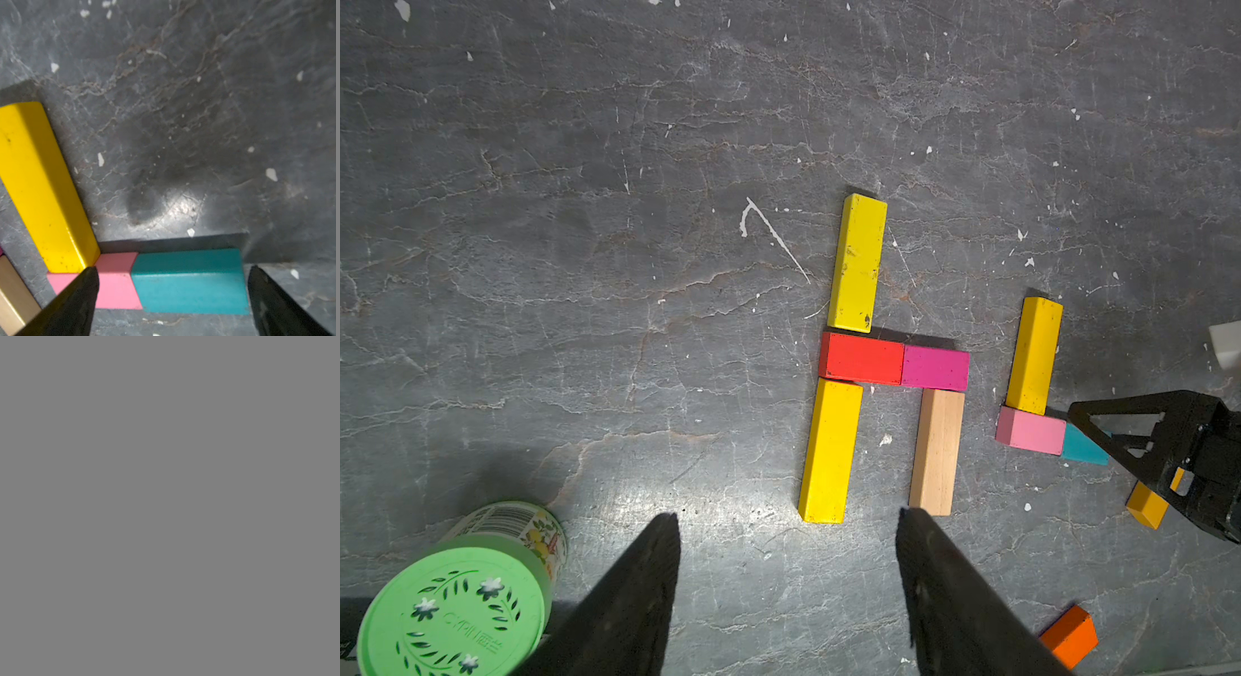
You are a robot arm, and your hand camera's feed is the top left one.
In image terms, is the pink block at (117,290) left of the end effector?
Yes
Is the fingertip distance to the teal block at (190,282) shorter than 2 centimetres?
Yes
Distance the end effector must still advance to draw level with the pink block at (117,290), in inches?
Looks like 0.3 inches.
